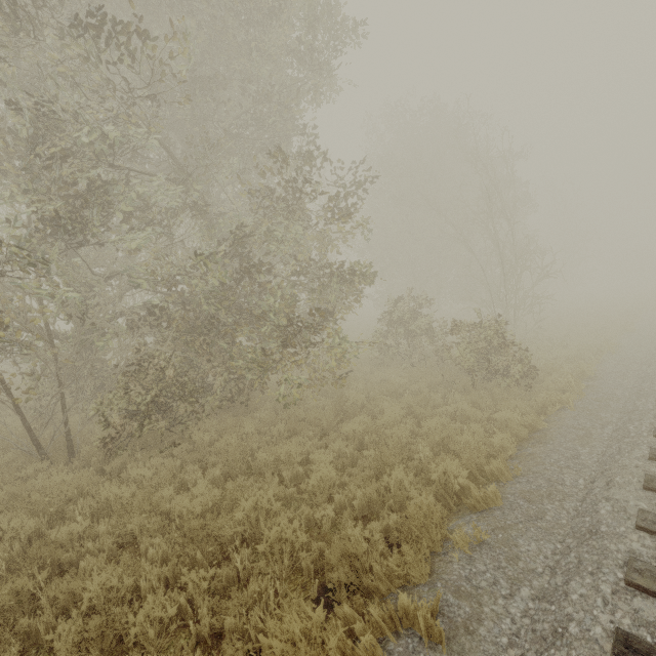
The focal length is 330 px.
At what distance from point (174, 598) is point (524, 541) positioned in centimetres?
420

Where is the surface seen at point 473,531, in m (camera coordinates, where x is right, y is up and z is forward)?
(1.83, -2.57, 4.14)

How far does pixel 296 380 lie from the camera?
299 inches

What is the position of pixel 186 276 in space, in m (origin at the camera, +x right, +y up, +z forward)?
(-3.62, 1.32, 8.37)

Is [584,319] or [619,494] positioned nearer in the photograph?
[619,494]

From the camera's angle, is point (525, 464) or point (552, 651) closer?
point (552, 651)

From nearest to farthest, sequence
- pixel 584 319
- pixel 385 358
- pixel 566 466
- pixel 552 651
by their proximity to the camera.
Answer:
pixel 552 651
pixel 566 466
pixel 385 358
pixel 584 319

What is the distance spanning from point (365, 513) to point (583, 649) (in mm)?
3141

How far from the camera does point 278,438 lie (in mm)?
7922

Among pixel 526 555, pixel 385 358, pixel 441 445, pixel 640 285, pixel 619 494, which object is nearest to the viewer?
pixel 526 555

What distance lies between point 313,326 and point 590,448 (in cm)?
582

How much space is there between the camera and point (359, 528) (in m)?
4.44

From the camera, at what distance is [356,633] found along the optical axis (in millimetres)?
3258

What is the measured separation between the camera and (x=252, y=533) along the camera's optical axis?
4.93 m

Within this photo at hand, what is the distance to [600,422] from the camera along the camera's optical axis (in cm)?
684

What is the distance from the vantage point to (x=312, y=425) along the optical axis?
8.12 metres

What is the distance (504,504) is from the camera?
4.65m

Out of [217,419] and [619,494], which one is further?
[217,419]

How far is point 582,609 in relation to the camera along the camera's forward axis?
9.84 feet

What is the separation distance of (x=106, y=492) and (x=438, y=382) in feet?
28.8

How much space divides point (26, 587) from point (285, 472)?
3698 millimetres

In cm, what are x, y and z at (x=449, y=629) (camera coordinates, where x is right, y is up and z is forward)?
(112, -278, 302)

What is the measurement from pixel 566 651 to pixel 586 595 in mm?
691
